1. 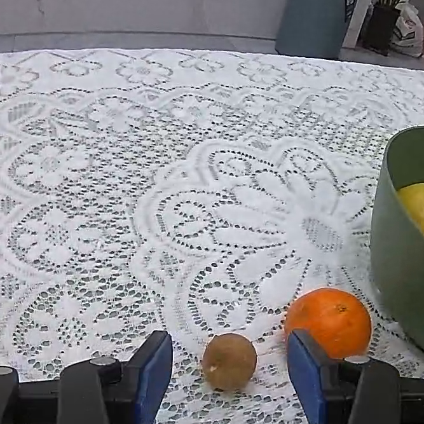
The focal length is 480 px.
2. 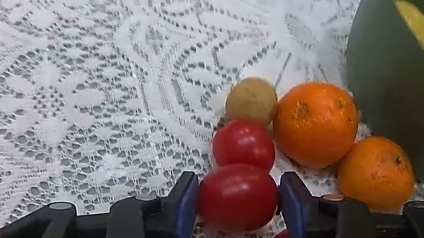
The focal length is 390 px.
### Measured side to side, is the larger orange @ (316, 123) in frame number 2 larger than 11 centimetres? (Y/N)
N.

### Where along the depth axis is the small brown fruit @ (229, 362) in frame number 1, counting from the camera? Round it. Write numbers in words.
Twenty-two centimetres.

